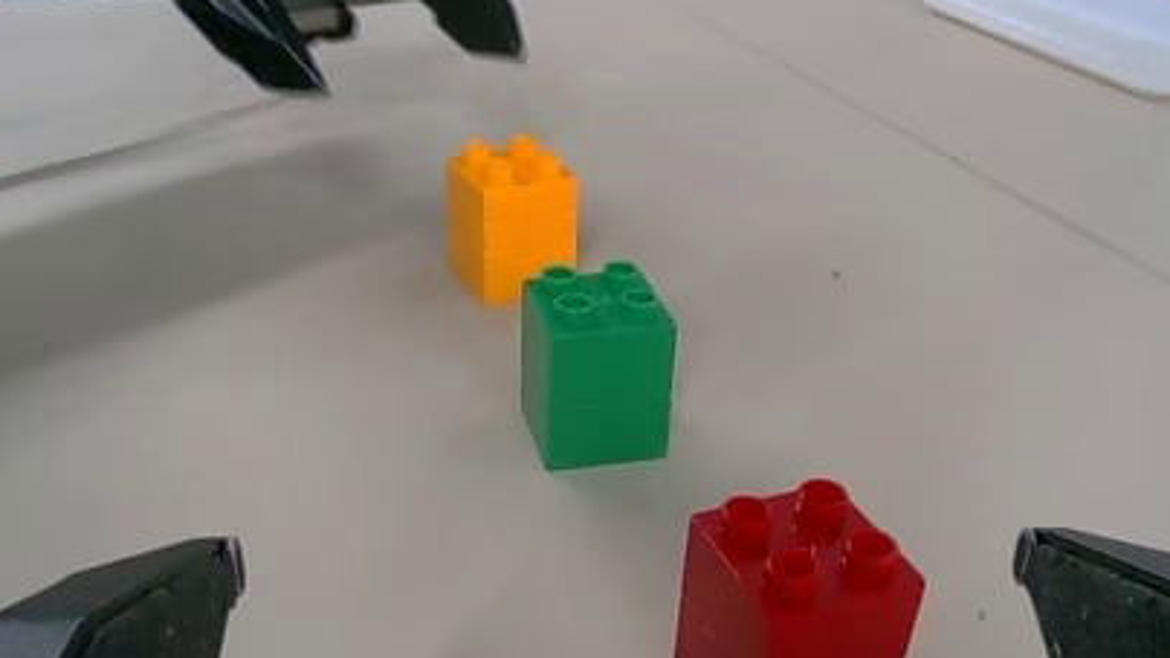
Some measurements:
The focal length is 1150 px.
farther of the orange cube at pixel (514, 198) and the red cube at pixel (803, 598) = the orange cube
the orange cube at pixel (514, 198) aperture needed = 39 mm
true distance the red cube at pixel (803, 598) to the orange cube at pixel (514, 198) = 186 mm
